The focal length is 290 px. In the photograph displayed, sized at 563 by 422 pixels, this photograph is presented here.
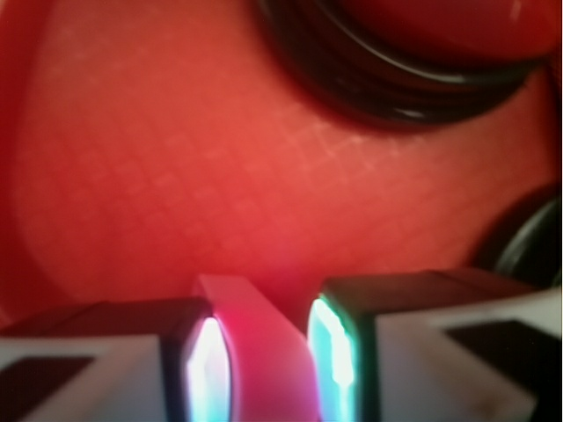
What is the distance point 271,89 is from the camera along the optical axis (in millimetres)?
77

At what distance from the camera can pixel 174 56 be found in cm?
7.5

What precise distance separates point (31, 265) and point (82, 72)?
0.183 feet

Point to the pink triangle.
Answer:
[265,351]

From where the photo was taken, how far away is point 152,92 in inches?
2.97

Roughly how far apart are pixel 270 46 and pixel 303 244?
0.054 meters

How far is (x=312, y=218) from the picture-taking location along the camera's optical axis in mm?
81

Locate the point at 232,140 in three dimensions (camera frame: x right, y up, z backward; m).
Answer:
(-0.009, 0.020, -0.078)

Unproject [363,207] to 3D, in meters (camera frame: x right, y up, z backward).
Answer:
(0.027, 0.002, -0.081)

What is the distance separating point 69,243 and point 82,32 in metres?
0.058

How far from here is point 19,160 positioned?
7.5 cm

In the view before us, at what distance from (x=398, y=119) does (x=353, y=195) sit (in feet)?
0.074

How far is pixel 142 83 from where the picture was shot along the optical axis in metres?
0.075

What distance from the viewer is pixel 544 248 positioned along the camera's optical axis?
7.1 cm

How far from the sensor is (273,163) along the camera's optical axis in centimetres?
7.9
